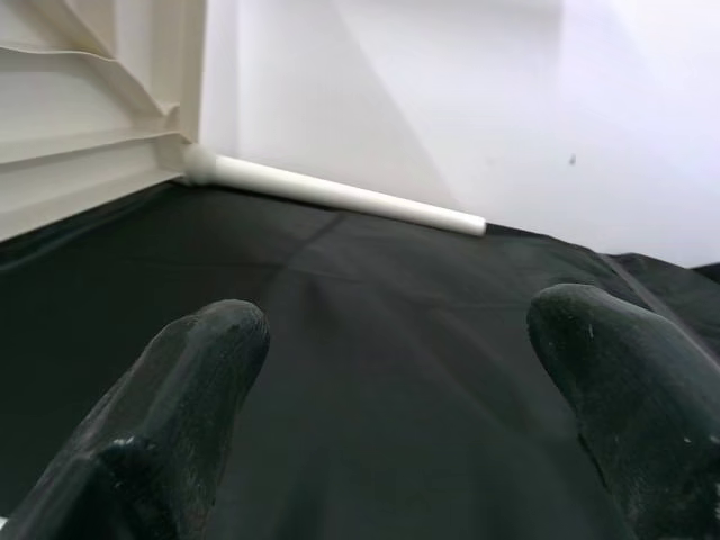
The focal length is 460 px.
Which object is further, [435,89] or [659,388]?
[435,89]

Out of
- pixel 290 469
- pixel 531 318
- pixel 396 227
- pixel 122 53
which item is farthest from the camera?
pixel 396 227

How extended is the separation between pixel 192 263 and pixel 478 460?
232 mm

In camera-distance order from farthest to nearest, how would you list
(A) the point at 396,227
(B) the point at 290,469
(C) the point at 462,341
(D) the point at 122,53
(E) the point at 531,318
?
(A) the point at 396,227, (D) the point at 122,53, (C) the point at 462,341, (B) the point at 290,469, (E) the point at 531,318

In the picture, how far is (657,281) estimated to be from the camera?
1.633 feet

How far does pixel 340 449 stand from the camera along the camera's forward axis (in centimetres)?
18.2

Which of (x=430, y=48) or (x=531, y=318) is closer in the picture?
(x=531, y=318)

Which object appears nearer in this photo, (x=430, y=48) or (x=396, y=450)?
(x=396, y=450)

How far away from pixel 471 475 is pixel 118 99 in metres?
0.42

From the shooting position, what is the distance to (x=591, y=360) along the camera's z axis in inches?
3.13

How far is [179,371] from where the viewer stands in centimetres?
6.7

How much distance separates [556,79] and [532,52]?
43 millimetres

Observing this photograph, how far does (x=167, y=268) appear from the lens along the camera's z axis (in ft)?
1.02

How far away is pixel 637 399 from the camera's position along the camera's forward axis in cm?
6.7

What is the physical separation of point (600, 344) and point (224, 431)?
66mm

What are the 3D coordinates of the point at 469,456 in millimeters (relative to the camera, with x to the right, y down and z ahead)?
(46, 80, 190)

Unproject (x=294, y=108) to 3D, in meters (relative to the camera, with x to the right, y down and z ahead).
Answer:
(-0.086, -0.204, 0.592)

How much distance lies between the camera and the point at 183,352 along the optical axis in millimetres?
71

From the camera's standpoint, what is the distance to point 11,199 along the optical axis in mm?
315

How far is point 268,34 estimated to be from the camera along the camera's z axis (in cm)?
56.5

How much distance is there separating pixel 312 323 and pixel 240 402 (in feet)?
0.61

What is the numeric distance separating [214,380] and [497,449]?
0.16 m

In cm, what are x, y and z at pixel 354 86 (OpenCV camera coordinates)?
(-0.6, -22.6, 57.3)
